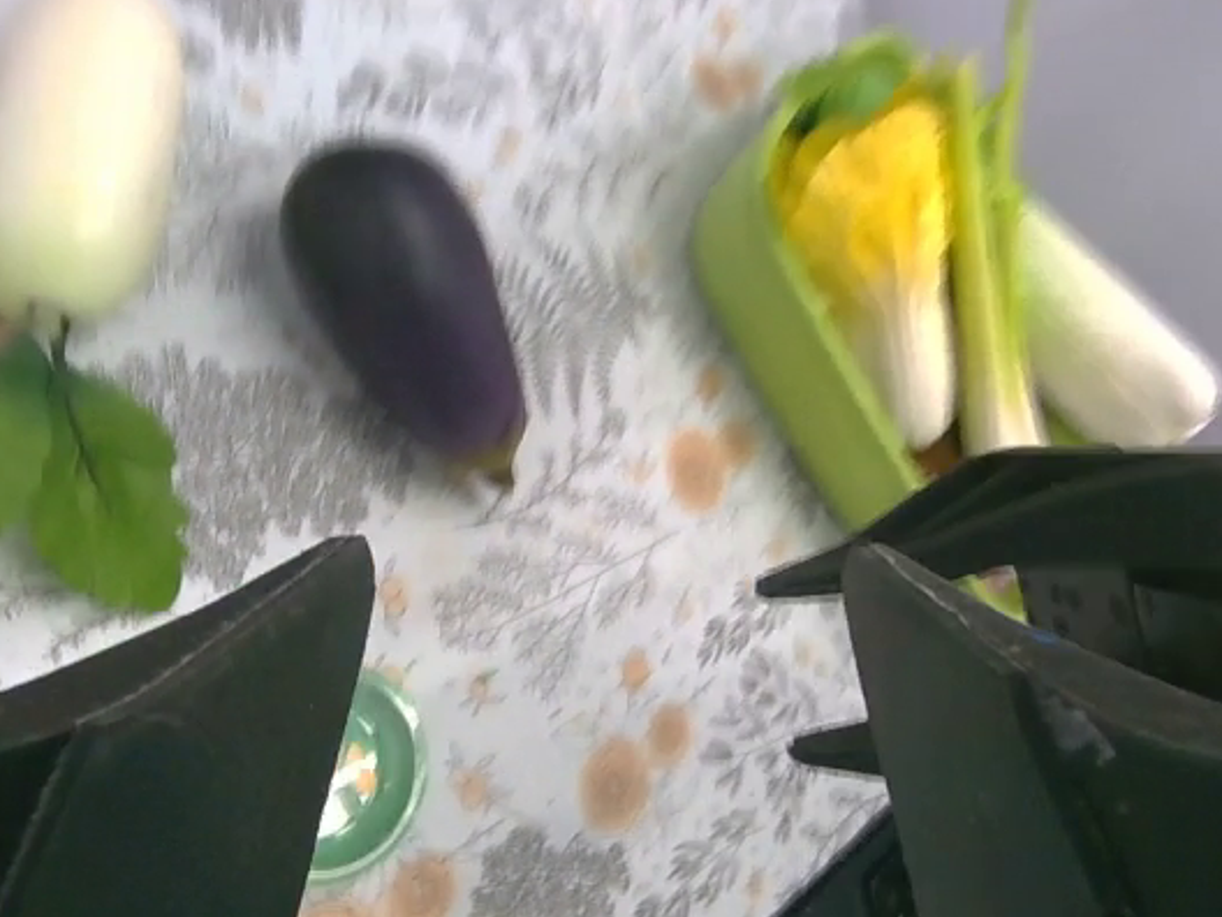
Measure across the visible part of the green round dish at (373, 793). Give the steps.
True size: about 6.7 cm
Opposite edges: (353, 874), (402, 693)
Size in pixels = sqrt((402 - 353)^2 + (874 - 693)^2) = 188 px
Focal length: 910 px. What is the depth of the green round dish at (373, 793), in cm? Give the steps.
Distance = focal length * true size / size in pixels = 910 * 6.7 / 188 = 32.4 cm
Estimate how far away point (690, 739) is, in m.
0.460
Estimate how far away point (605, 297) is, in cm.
48.3
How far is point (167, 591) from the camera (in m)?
0.309
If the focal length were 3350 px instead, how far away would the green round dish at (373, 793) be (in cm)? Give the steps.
Distance = focal length * true size / size in pixels = 3350 * 6.7 / 188 = 119.4 cm
